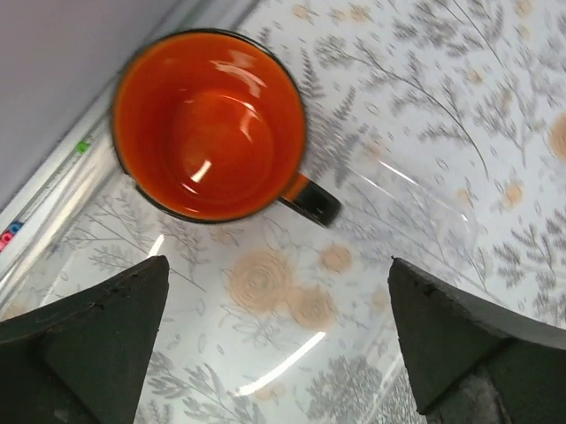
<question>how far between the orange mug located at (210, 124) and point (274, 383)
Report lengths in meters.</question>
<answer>0.184 meters.</answer>
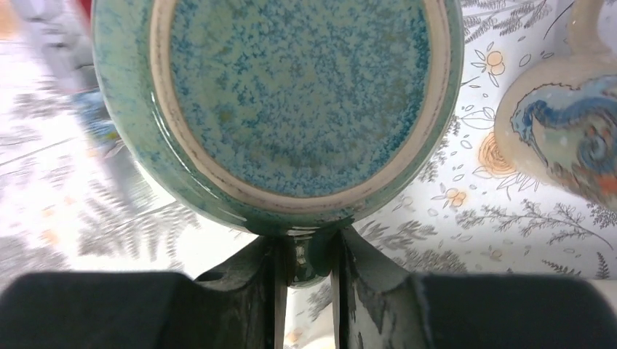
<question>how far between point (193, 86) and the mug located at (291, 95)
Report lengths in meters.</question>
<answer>0.023 meters.</answer>
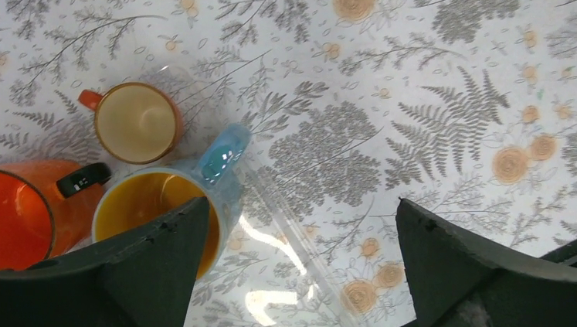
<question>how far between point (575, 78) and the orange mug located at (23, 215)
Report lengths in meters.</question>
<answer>0.567 meters.</answer>
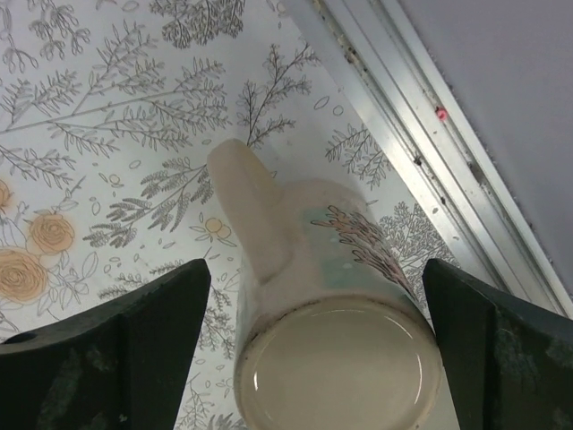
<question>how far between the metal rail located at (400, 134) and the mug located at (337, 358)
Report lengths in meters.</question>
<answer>0.165 meters.</answer>
